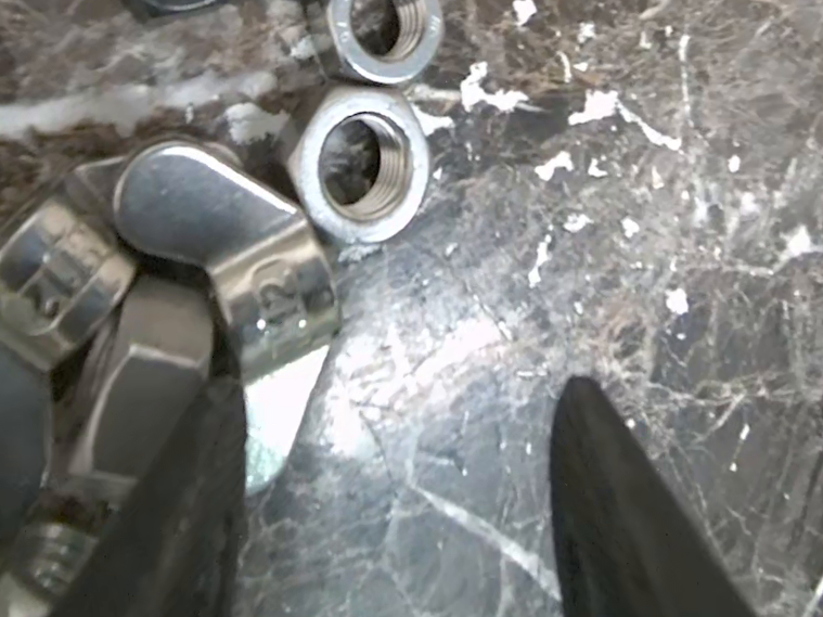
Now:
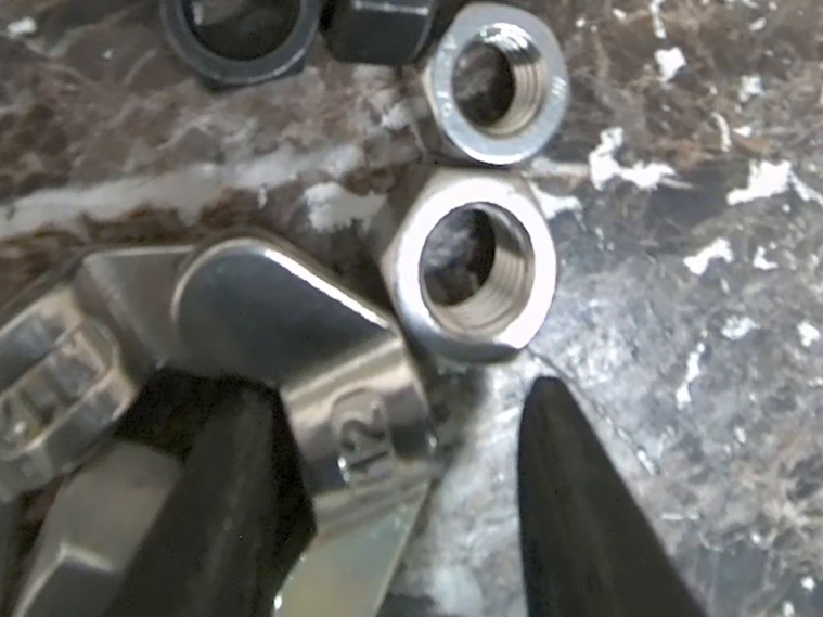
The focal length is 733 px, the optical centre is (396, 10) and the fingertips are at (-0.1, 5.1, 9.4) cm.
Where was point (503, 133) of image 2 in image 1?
[391, 59]
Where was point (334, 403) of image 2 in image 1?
[253, 273]
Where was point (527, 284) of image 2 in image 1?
[408, 177]
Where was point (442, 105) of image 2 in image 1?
[342, 33]
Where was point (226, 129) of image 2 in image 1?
[157, 56]
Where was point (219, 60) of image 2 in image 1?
out of view
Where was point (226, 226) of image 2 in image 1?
[157, 135]
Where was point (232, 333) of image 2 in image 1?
[164, 219]
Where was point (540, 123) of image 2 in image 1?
[420, 51]
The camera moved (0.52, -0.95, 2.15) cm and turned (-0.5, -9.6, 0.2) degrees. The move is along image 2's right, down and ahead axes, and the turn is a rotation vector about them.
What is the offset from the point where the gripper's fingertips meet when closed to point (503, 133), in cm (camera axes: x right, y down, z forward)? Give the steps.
In image 1: (391, 59)
Lens distortion: small
Without the rotation = (391, 59) rotated by (0.5, 9.6, -0.2) degrees = (515, 53)
Shift in y = 53 − 133 = -80 px
Pixels from centre = 53 − 10 = 43 px
Depth = (focal length × move down − pixels from centre × move ahead) ÷ shift = (733 × (-0.95) − 43 × 2.15) ÷ (-80) = (-696.35 − 92.45) ÷ (-80) = -788.8 ÷ (-80) = 9.9 cm
Right of the camera = (x − centre x) × depth ÷ focal length = (503 − 396) × 9.9 ÷ 733 = 1.4 cm
Down from the camera = (y − centre y) × depth ÷ focal length = (133 − 10) × 9.9 ÷ 733 = 1.7 cm
Offset = (right, down, depth) − fingertips = (1.4, 1.7, 9.9) − (-0.1, 5.1, 9.4) = (1.5, -3.4, 0.5) cm
Between the fingers? no
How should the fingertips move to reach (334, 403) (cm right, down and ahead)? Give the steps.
In image 1: (253, 273)
Lens distortion: small
Without the rotation = (253, 273) rotated by (0.5, 9.6, -0.2) degrees = (379, 261)
Shift in y = 261 − 403 = -142 px
Pixels from centre = 261 − 10 = 251 px
Depth = (focal length × move down − pixels from centre × move ahead) ÷ shift = (733 × (-0.95) − 251 × 2.15) ÷ (-142) = (-696.35 − 539.65) ÷ (-142) = -1236 ÷ (-142) = 8.7 cm
Right of the camera ≈ -0.7 cm
Down from the camera ≈ 4.4 cm
Offset = (right, down, depth) − fingertips = (-0.7, 4.4, 8.7) − (-0.1, 5.1, 9.4) = (-0.6, -0.7, -0.7) cm
Between the fingers? yes
